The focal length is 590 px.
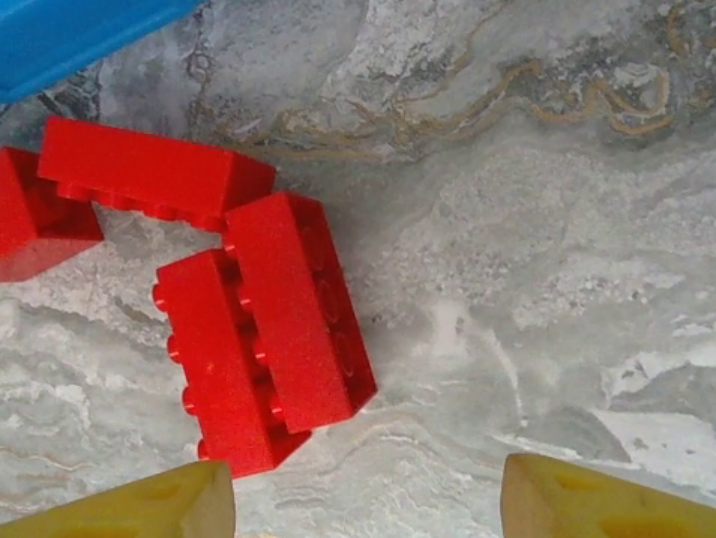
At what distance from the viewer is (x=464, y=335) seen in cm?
17.8

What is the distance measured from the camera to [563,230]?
17.1 centimetres

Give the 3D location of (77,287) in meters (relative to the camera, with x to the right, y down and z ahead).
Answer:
(-0.101, 0.007, 0.211)

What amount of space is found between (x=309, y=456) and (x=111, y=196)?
0.10 m

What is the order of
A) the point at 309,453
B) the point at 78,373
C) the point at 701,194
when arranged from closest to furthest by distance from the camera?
the point at 701,194 → the point at 309,453 → the point at 78,373

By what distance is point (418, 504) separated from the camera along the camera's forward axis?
182mm

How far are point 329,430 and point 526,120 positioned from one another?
0.11 meters

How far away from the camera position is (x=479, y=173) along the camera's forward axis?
0.18 m

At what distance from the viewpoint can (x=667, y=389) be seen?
0.540ft

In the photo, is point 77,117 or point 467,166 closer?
point 467,166

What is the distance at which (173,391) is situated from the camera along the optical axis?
20.2cm

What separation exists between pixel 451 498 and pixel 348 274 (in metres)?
0.08

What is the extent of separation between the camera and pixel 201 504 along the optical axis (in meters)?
0.08

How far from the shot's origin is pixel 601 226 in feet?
0.55

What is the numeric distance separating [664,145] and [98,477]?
21.6cm

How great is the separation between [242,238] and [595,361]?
0.11 m

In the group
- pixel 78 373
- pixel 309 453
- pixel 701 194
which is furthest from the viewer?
pixel 78 373

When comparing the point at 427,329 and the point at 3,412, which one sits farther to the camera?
the point at 3,412

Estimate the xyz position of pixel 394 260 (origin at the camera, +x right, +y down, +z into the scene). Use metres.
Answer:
(0.011, -0.003, 0.183)

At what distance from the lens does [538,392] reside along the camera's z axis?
173 mm

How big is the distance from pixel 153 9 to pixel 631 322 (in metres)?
0.17

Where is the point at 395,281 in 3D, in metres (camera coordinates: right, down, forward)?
(0.012, 0.004, 0.183)

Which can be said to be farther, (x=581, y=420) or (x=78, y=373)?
(x=78, y=373)
